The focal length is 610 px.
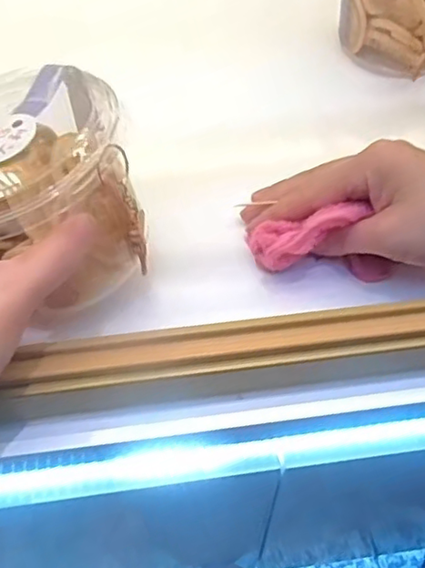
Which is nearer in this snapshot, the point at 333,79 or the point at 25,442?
the point at 25,442

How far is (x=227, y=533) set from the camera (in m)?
0.833

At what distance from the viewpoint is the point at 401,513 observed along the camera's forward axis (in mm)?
855

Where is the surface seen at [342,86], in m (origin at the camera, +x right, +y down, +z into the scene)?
(0.112, -0.164, 0.540)

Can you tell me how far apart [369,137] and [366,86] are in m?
0.043

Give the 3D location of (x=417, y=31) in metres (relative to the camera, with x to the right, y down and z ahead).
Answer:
(0.152, -0.183, 0.470)

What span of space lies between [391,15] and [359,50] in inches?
1.48

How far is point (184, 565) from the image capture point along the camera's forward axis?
0.825 m

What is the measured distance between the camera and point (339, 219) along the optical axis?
1.144 ft

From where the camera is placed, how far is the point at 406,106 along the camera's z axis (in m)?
0.513

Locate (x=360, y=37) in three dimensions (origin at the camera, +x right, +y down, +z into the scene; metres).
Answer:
(0.114, -0.184, 0.487)

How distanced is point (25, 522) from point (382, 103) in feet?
2.435

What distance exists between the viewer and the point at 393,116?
518mm

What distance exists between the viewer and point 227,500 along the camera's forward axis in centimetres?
84.9

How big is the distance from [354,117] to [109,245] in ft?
0.965

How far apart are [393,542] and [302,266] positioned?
2.095 ft

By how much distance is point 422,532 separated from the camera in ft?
2.797

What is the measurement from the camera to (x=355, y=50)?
49.7 cm

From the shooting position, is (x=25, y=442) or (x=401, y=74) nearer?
(x=25, y=442)
